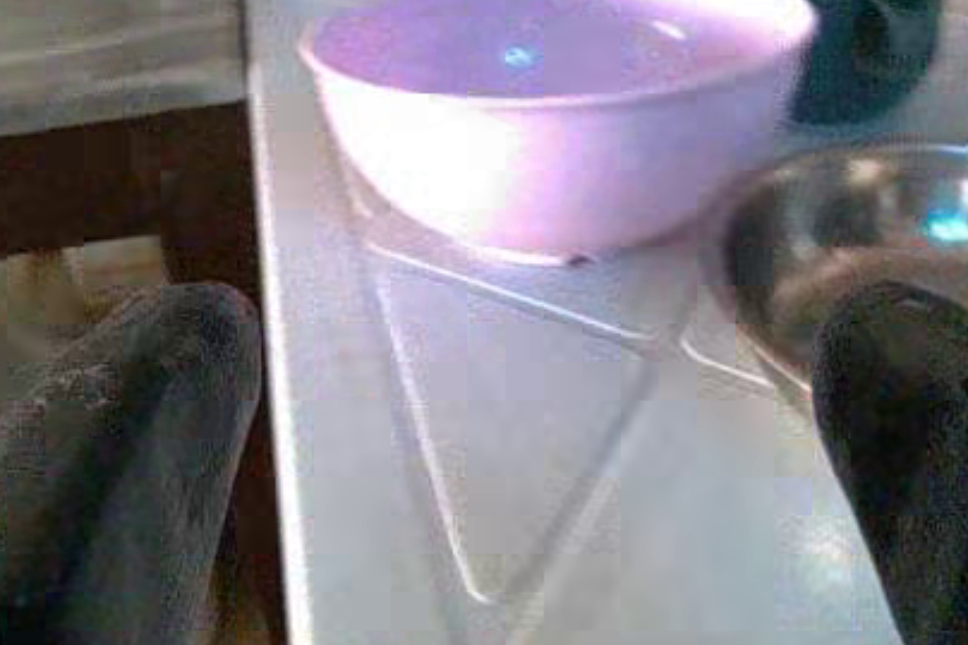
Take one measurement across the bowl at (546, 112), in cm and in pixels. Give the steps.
Real span ~ 12.1 cm
Endpoints: (336, 135), (791, 87)
Apparent span = sqrt((791 - 336)**2 + (135 - 87)**2) = 458 px
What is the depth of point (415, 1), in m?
0.32
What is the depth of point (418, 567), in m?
0.19
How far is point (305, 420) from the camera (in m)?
0.24
